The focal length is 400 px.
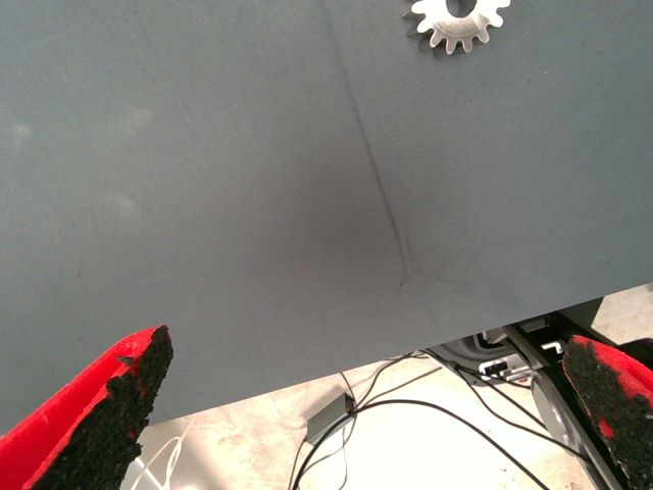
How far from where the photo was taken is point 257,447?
5.687ft

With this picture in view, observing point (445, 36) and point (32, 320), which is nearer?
point (445, 36)

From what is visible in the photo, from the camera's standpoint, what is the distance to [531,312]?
326 mm

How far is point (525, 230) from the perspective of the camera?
0.30 m

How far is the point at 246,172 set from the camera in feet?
0.89

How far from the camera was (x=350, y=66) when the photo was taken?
0.805ft

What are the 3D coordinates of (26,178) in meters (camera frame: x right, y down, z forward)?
(-0.210, -0.049, 0.269)

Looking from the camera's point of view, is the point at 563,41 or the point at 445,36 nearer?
the point at 445,36

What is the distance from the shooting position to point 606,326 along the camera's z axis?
145.1cm

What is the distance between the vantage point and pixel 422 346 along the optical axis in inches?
13.30

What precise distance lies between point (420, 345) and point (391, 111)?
7.54 inches

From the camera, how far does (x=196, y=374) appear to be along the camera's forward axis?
1.123 feet

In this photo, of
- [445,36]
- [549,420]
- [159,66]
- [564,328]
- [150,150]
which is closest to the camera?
[445,36]

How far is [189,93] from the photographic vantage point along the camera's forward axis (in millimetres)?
249

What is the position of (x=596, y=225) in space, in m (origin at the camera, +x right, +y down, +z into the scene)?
(0.197, -0.019, 0.296)

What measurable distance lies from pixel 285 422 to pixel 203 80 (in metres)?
1.65

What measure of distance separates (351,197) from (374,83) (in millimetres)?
76

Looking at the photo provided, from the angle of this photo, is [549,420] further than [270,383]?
Yes

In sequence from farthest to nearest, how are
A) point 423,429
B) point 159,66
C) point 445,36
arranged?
1. point 423,429
2. point 159,66
3. point 445,36

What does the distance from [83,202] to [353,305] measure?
21.0 cm

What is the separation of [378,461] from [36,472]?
6.474 feet

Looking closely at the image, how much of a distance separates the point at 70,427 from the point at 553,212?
310 millimetres

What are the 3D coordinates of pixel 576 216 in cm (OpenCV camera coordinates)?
(18.1, -2.5, 29.3)
